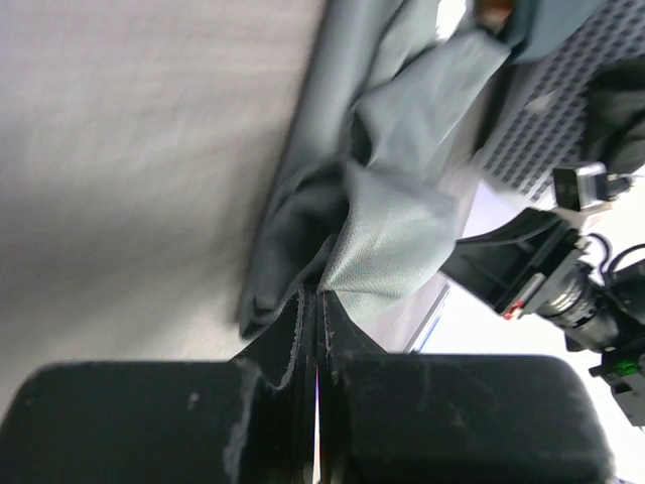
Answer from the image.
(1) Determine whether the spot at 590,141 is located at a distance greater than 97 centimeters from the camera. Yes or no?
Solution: no
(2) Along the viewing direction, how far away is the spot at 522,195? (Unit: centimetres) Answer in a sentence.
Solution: In this image, the depth of the spot at 522,195 is roughly 48.0 centimeters.
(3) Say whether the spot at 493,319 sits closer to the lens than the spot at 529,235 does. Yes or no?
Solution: no
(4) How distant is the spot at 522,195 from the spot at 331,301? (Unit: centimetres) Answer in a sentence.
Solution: A straight line from the spot at 331,301 to the spot at 522,195 would be 43.9 centimeters long.
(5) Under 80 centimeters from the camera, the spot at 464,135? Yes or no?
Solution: yes
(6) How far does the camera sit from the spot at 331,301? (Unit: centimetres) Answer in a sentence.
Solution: Looking through the camera, the spot at 331,301 is about 12.1 centimeters away.
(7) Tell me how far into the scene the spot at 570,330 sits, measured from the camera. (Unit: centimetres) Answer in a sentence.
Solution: The camera is separated from the spot at 570,330 by 37.1 centimeters.
